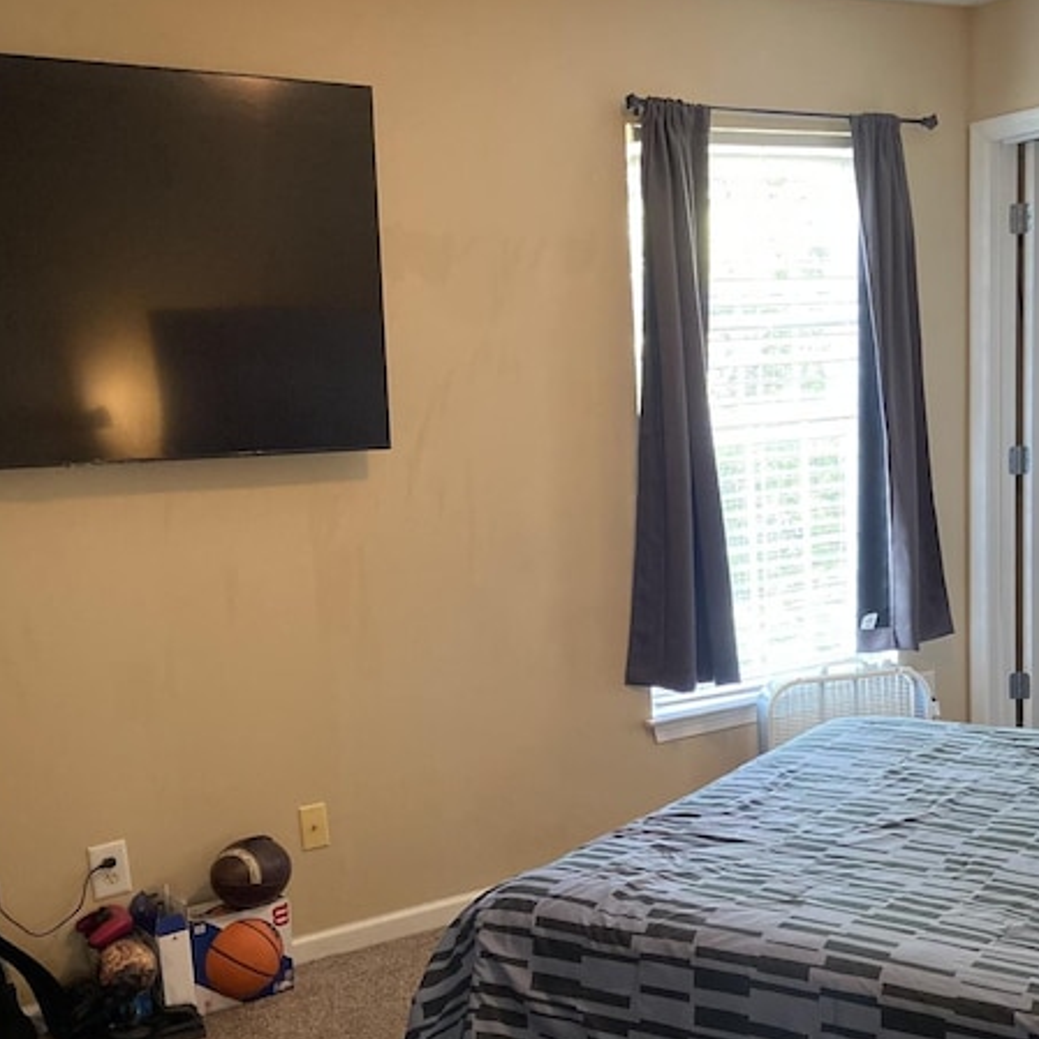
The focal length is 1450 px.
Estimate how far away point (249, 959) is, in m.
3.465
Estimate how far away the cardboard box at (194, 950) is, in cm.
344.5
